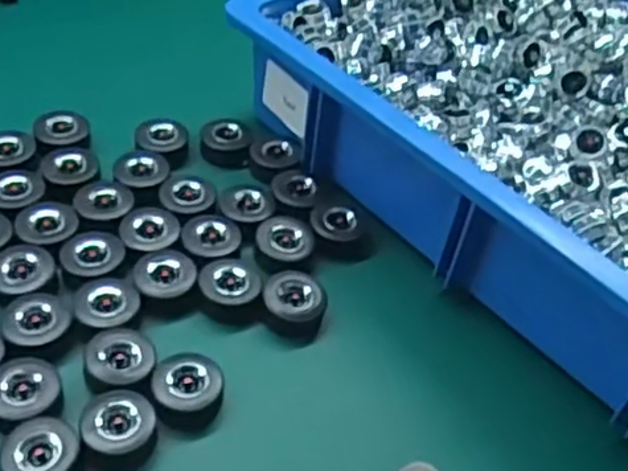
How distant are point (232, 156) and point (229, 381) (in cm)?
17.8

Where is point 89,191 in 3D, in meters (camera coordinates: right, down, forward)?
(-0.142, -0.028, 0.497)

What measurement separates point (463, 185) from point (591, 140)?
0.137m

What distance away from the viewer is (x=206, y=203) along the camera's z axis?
504 mm

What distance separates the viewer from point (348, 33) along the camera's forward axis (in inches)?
21.14

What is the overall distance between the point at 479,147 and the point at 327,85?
109 mm

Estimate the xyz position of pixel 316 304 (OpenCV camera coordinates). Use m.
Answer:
(0.001, 0.040, 0.453)

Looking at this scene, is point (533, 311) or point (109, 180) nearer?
point (533, 311)

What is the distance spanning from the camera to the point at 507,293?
462mm

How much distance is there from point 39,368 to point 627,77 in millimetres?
411

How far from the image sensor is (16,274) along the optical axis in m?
0.445

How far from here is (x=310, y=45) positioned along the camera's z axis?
20.12 inches

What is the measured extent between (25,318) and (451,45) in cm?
33.3

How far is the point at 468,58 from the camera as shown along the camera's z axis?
1.795 ft

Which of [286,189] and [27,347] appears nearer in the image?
[27,347]

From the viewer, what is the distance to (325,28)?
1.790 feet

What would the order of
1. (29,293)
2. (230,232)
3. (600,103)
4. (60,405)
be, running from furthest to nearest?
(600,103) > (230,232) > (29,293) > (60,405)

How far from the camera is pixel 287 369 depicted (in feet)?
1.498

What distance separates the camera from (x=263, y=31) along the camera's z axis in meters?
0.508

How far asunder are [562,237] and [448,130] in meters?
0.140

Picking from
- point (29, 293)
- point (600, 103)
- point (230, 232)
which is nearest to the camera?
point (29, 293)

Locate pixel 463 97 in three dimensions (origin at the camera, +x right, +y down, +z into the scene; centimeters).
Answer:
(10.0, -9.3, 53.8)

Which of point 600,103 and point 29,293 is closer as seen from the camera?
point 29,293
